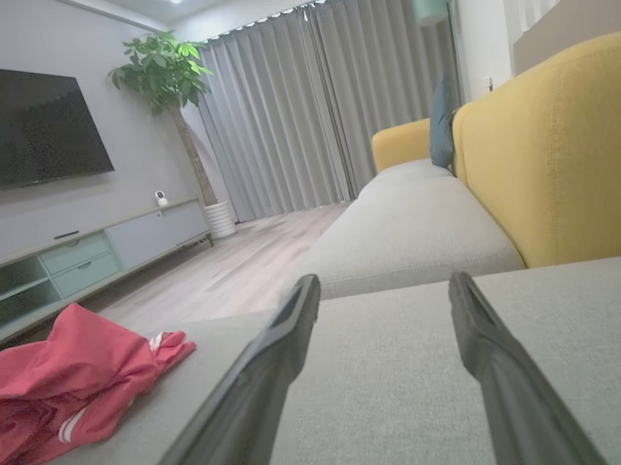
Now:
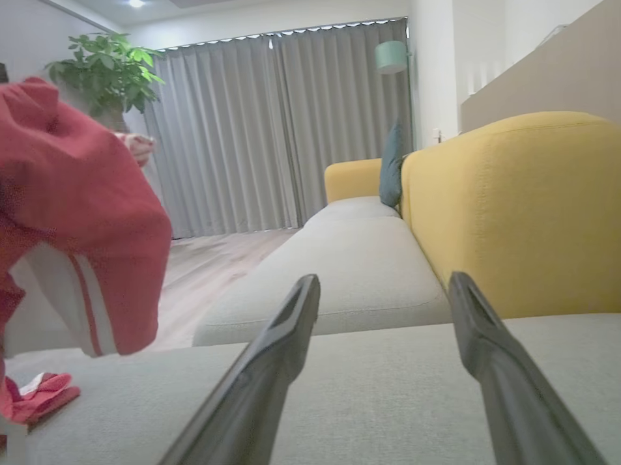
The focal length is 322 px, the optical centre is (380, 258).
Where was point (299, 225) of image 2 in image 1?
[351, 198]
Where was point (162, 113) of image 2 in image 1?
[214, 104]
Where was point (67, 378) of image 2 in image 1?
[182, 335]
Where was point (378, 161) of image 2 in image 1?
[426, 122]
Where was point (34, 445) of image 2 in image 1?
[169, 388]
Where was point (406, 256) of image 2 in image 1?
[468, 211]
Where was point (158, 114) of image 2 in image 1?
[210, 106]
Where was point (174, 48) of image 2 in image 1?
[216, 37]
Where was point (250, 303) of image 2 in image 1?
[323, 267]
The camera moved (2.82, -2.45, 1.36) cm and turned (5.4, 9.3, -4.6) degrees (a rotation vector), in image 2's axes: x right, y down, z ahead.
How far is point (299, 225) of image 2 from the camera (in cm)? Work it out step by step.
Same point in image 1: (351, 198)
Lens distortion: small
Without the rotation = (351, 198) rotated by (-5.4, -9.3, 4.6) degrees = (302, 224)
Disparity in x = 302 − 299 = 3 px, too small to triangulate
Estimated depth ≈ 381.6 cm
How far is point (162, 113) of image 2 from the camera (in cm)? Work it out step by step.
Same point in image 1: (214, 104)
Lens distortion: small
Without the rotation = (214, 104) rotated by (-5.4, -9.3, 4.6) degrees = (164, 111)
Disparity in x = 164 − 162 = 2 px, too small to triangulate
Estimated depth ≈ 352.2 cm
